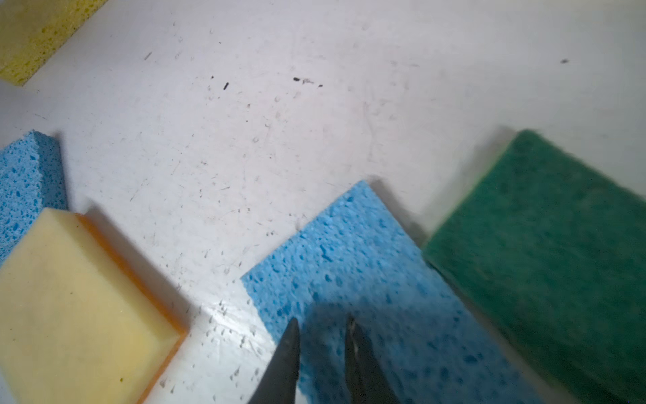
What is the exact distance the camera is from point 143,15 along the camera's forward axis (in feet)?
0.626

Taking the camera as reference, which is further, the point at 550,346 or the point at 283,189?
the point at 283,189

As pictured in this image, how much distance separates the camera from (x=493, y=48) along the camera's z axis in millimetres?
128

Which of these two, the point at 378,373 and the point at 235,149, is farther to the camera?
the point at 235,149

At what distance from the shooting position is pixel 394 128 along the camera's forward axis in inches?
5.04

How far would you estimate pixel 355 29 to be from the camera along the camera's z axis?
0.148 meters

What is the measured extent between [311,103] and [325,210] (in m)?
0.069

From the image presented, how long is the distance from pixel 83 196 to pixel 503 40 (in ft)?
0.932

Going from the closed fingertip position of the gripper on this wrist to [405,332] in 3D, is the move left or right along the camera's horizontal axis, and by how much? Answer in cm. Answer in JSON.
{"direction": "right", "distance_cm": 3.5}

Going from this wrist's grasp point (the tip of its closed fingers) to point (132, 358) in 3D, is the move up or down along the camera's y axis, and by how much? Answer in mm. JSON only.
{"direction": "down", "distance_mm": 20}

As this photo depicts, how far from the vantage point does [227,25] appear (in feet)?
0.556

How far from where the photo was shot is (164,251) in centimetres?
13.8

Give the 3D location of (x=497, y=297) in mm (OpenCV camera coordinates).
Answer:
(69, 36, 89)

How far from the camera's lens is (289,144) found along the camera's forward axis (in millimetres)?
138

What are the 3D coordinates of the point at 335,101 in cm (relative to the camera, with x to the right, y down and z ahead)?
(0.9, -5.5, 13.9)

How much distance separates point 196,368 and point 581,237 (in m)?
0.183

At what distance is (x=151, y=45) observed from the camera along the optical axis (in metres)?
0.181

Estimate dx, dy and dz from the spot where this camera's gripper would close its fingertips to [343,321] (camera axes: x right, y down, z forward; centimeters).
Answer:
(1.0, -0.2, 0.2)

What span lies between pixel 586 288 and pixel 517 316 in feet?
0.085

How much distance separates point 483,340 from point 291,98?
0.491 ft

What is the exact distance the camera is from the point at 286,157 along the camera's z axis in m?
0.136

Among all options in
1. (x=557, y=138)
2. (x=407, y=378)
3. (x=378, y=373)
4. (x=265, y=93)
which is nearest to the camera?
(x=378, y=373)

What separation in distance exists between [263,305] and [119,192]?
131 millimetres

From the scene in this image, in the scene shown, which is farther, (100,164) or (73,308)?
(100,164)

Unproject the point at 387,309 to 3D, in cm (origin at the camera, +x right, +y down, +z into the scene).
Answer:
(2.7, 4.4, 9.5)

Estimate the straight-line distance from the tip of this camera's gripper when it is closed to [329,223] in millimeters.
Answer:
42

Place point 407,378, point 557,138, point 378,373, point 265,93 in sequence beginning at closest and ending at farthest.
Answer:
point 378,373
point 407,378
point 557,138
point 265,93
